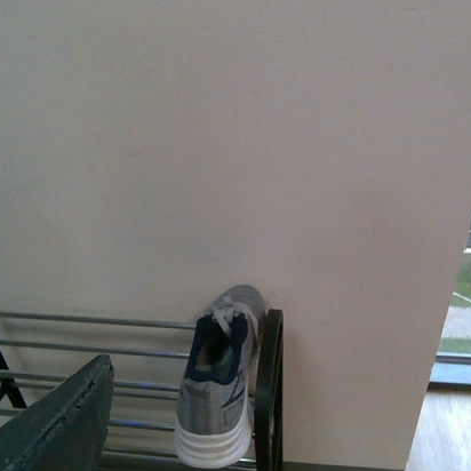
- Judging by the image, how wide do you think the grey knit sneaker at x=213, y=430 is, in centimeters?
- Approx. 6.6 centimeters
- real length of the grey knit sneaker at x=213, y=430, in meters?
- Approx. 0.212 meters
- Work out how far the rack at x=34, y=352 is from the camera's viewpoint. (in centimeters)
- Approx. 71.9 centimeters
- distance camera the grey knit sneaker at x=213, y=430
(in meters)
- Approx. 0.457 meters
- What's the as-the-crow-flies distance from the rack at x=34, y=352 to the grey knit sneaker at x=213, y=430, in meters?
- Approx. 0.410 meters
